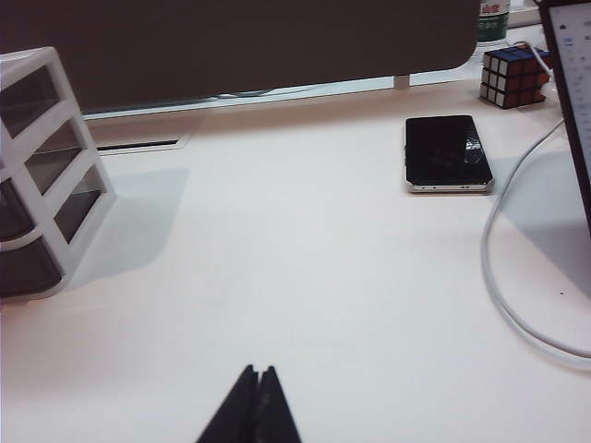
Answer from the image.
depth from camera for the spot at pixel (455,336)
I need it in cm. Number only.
25.2

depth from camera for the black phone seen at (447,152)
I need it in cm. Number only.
42.7

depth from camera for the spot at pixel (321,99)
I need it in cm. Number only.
64.3

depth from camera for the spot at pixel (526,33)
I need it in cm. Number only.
73.2

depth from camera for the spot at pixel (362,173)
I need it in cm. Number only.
43.5

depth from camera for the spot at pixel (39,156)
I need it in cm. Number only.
34.3

